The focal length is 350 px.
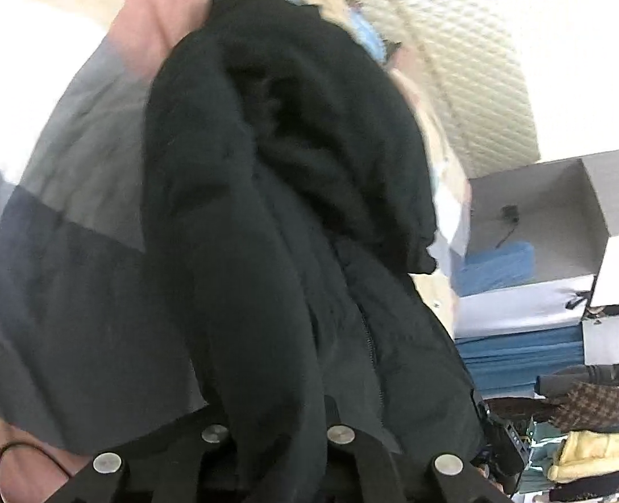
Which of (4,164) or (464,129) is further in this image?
(464,129)

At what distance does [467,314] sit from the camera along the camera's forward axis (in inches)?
75.05

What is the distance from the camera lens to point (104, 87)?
0.786 feet

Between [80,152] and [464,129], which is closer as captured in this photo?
[80,152]

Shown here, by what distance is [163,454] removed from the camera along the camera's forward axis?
0.220ft

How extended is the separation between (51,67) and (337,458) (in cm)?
31.8

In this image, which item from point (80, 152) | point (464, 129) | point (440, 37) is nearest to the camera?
point (80, 152)

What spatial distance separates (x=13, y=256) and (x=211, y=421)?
0.188 metres

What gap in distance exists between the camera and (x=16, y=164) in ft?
0.562

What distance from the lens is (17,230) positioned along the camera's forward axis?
16.9cm

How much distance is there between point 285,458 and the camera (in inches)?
2.63

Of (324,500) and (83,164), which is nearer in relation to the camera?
(324,500)

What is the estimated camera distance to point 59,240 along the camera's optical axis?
0.633 feet

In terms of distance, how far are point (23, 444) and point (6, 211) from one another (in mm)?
150

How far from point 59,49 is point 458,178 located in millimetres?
1347

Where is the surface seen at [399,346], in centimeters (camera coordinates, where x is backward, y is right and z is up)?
(-31.4, 8.6, -8.8)

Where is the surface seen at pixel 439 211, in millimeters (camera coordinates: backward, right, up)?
(-1199, 468, 148)

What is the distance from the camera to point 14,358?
0.486 ft

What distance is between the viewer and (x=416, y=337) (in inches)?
12.88

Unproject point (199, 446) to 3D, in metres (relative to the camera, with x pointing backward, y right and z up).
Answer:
(-0.070, -0.025, -0.046)

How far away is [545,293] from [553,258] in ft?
0.630

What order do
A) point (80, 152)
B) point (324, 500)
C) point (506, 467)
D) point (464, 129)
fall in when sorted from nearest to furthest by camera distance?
point (324, 500) → point (80, 152) → point (506, 467) → point (464, 129)

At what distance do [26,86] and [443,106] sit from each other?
1.432m
